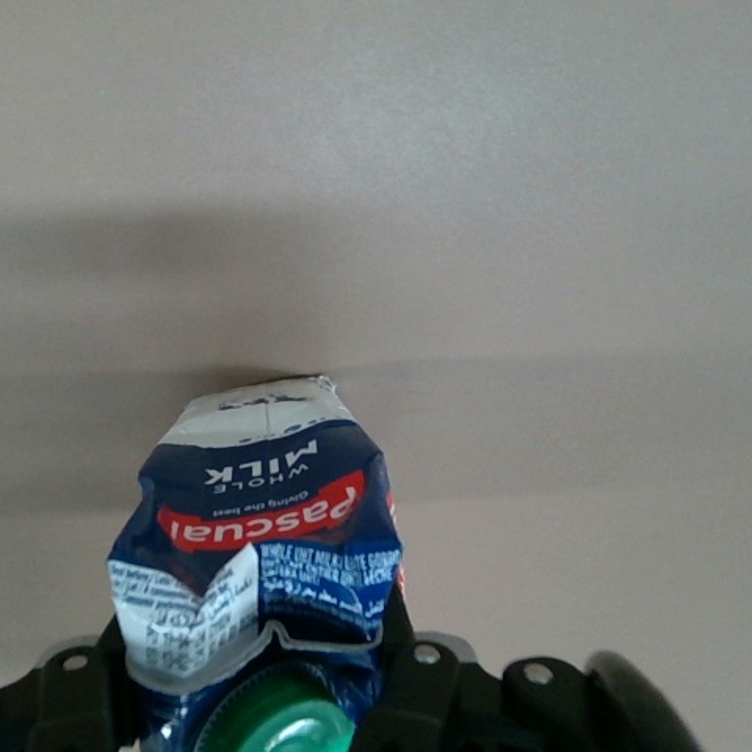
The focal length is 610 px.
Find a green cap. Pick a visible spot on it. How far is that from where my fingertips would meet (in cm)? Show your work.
Where the fingertips would meet: pixel (266, 599), depth ≈ 16.4 cm
Green cap: pixel (282, 712), depth ≈ 10.6 cm
Forward = object depth - fingertip depth = 10.6 - 16.4 = -5.8 cm
Right of the fingertips ≈ 0.7 cm
Down from the fingertips ≈ -0.1 cm
Total distance = sqrt(forward^2 + right^2 + down^2) = sqrt((-5.8)^2 + 0.7^2 + (-0.1)^2) = 5.8 cm
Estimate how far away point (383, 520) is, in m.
0.124
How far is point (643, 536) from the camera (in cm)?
35.2
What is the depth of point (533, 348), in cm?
31.3
